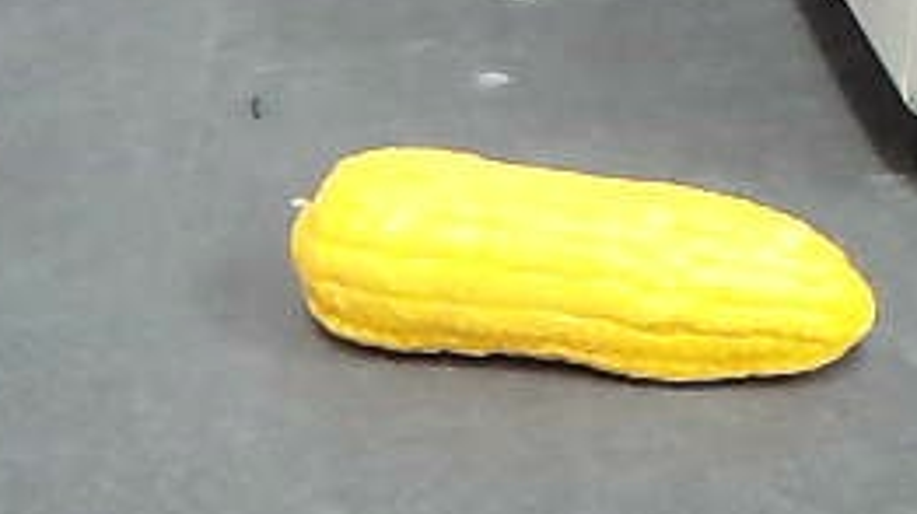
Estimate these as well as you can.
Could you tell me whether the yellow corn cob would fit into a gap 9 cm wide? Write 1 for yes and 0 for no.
1
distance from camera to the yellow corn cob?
Roughly 35.5 cm.
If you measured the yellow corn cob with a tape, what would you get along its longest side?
Roughly 13.4 cm.
